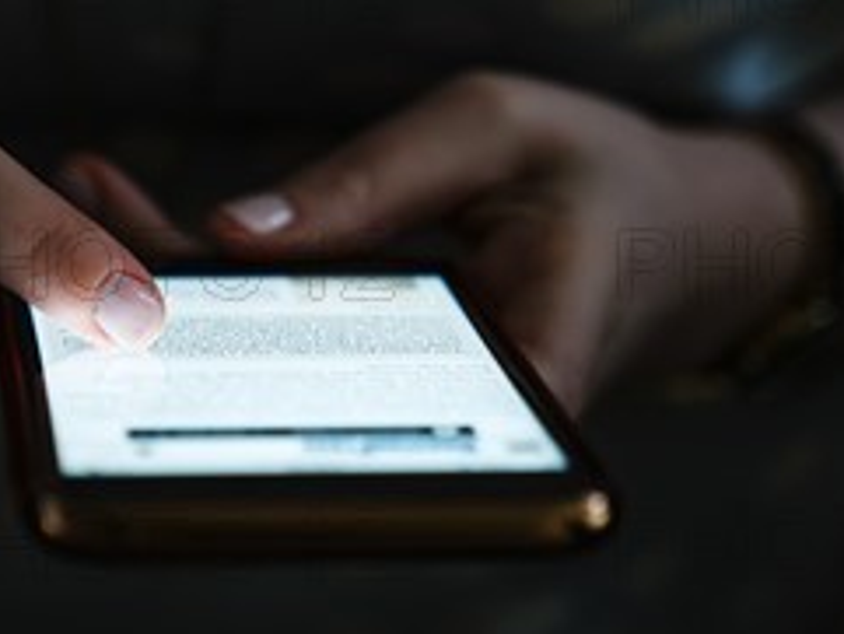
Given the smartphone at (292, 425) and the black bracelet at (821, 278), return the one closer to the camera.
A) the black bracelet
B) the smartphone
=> B
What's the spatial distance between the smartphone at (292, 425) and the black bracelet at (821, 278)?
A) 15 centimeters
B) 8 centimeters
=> A
